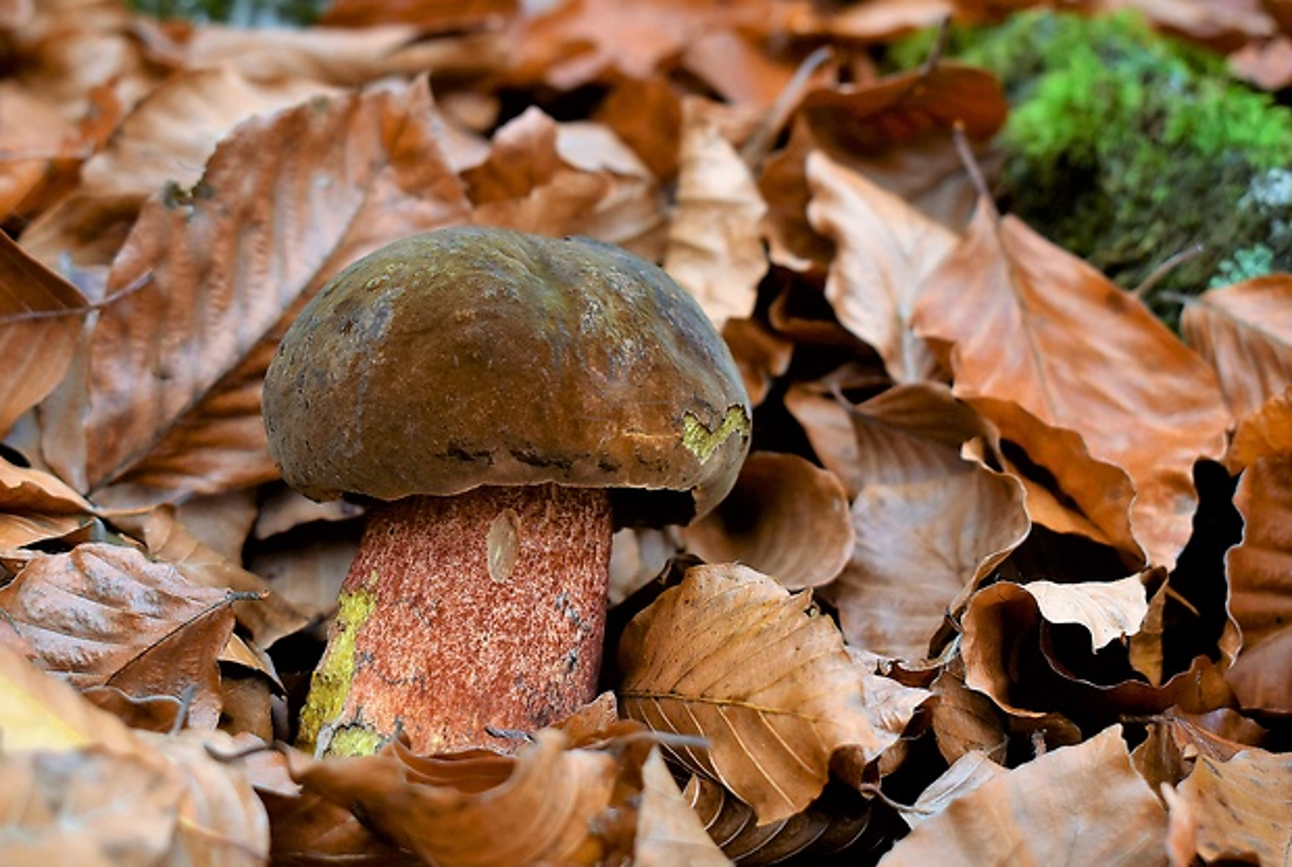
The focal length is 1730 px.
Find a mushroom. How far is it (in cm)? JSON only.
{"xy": [490, 469], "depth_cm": 28.1}
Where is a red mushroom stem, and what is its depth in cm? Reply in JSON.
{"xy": [465, 622], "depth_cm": 30.2}
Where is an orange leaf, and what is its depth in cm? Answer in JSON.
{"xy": [1078, 372], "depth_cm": 37.3}
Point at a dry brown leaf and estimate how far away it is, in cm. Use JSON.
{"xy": [240, 286], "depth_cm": 36.1}
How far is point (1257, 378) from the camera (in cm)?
36.4
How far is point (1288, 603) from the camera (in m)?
0.326
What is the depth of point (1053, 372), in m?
0.373
